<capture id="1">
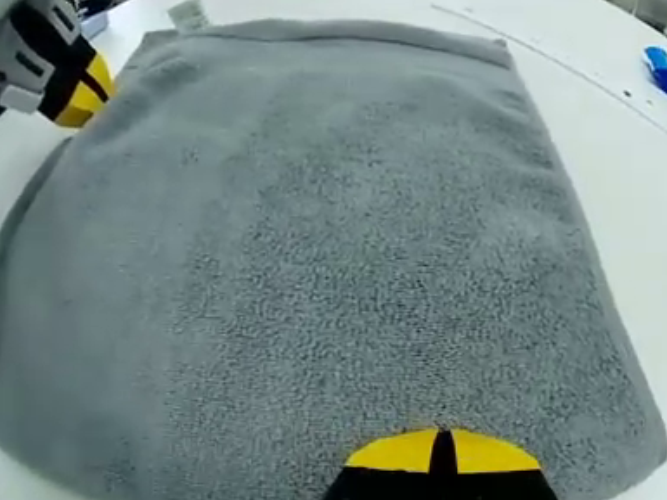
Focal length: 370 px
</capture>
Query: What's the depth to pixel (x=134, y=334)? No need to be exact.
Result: Around 13 cm.
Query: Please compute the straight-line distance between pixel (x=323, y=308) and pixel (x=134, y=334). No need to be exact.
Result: Estimated: 8 cm.
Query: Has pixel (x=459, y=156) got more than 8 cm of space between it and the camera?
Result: yes
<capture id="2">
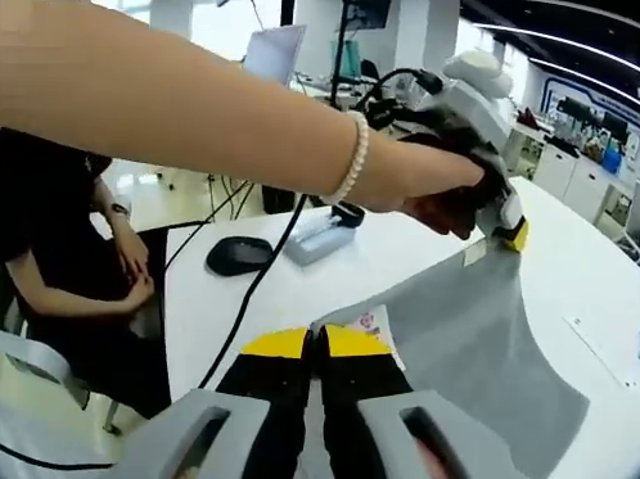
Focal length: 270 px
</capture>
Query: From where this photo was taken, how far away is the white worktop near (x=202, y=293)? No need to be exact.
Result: 35 cm, roughly.
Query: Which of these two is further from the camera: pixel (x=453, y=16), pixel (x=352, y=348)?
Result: Pixel (x=453, y=16) is further.
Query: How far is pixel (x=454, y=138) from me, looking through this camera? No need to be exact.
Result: 19 cm or so.
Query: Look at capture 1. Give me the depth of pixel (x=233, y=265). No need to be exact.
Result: The depth is 15 cm.
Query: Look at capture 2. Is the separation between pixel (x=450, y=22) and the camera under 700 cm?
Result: yes
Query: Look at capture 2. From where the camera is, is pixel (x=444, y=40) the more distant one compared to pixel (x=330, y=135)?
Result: yes
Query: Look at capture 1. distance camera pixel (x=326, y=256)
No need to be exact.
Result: Roughly 15 cm.
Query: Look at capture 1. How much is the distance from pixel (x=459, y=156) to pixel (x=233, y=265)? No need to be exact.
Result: I get 12 cm.
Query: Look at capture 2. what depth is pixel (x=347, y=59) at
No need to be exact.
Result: Depth: 142 cm.
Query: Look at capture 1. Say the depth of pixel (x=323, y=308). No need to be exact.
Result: Around 14 cm.
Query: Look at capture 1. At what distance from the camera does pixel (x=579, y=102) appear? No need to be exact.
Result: It's 23 cm away.
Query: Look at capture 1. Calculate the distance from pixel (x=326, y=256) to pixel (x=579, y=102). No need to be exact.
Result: Just about 25 cm.
